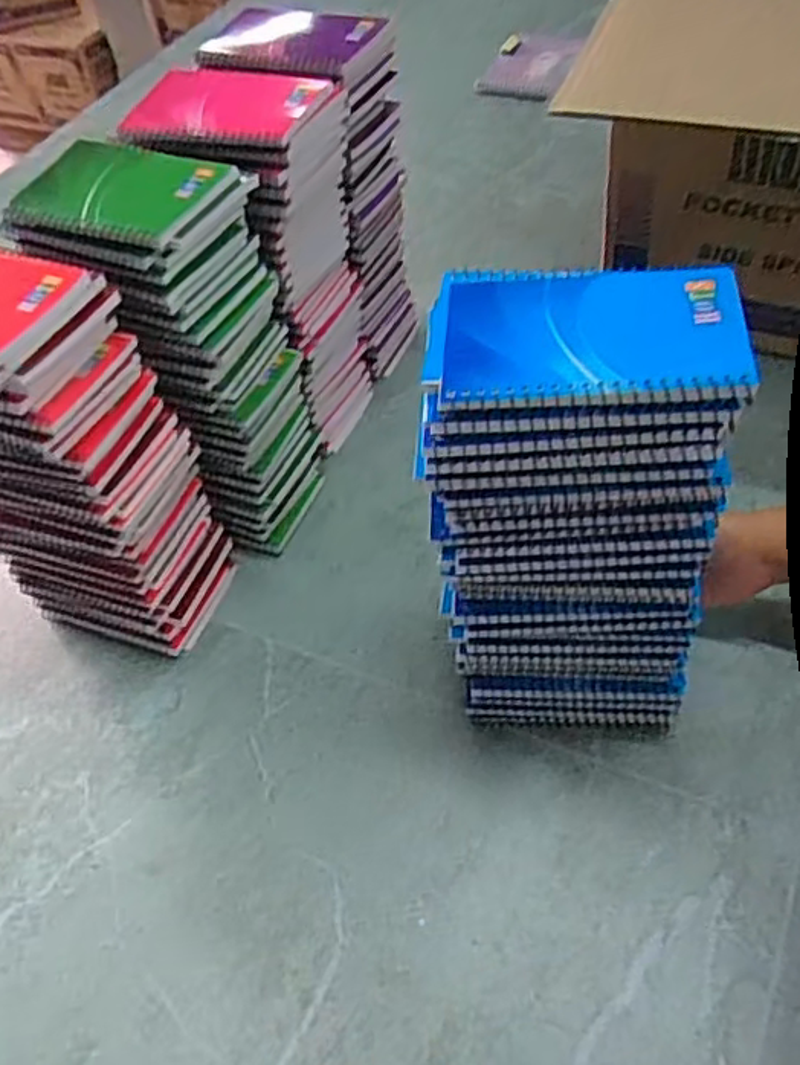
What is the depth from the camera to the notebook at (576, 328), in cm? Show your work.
Edges: (437, 338), (750, 336)
Real size parallel to the image plane: about 14.1 cm
Size in the image = sqrt((750 - 437)^2 + (338 - 336)^2) = 313 px
Focal length: about 850 px
Distance from the camera = focal length * real size / size in the image = 850 * 14.1 / 313 = 38.3 cm
